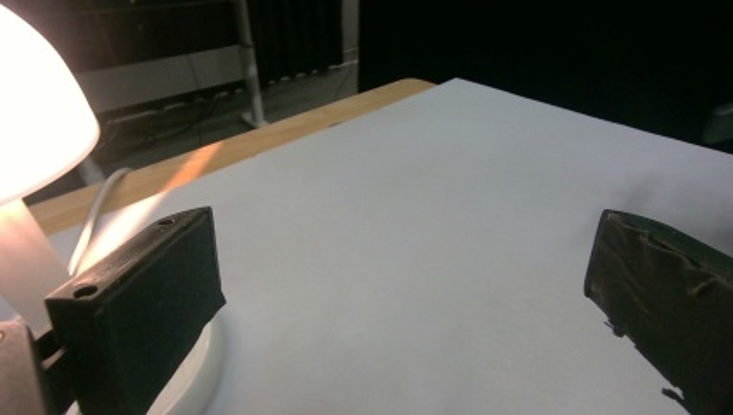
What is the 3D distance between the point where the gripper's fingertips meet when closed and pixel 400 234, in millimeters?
207

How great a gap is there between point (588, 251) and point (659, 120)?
55.7 centimetres

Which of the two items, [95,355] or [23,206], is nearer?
[95,355]

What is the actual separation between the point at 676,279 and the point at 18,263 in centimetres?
20.2

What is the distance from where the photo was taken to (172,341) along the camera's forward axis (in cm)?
7.6

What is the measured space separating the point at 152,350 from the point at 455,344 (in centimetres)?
20.1

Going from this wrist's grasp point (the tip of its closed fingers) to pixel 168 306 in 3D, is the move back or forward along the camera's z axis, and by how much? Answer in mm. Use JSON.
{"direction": "back", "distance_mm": 38}

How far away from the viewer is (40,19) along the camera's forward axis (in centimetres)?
139.0

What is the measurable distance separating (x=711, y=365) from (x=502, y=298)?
8.64 inches

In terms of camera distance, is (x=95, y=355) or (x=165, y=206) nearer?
(x=95, y=355)

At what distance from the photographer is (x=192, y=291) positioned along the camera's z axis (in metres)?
0.08

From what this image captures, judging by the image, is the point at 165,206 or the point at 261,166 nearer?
the point at 165,206

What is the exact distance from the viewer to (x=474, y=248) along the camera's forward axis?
0.31 meters

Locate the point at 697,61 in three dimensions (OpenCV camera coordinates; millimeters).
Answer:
(552, -245, 622)

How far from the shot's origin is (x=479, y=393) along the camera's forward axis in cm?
21.2

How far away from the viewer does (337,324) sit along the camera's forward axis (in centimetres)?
24.6

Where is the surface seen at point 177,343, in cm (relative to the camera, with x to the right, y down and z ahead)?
(-3.9, 2.8, 7.7)

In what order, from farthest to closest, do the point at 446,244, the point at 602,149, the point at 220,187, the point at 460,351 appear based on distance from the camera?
the point at 602,149
the point at 220,187
the point at 446,244
the point at 460,351

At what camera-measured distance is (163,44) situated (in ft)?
5.33

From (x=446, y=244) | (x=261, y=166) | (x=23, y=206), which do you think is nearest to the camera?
(x=23, y=206)

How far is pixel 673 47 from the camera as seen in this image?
2.094 feet

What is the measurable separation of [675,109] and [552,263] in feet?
1.94

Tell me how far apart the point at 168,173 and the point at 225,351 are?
0.899 feet

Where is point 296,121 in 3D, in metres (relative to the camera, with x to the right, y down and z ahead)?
(-0.100, -0.122, 0.534)

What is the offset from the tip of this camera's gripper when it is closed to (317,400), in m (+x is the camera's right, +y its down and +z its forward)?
(-0.037, 0.099, 0.093)

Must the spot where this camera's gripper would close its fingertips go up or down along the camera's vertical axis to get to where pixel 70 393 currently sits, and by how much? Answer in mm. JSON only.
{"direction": "down", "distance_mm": 23}

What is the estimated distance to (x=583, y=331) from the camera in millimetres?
246
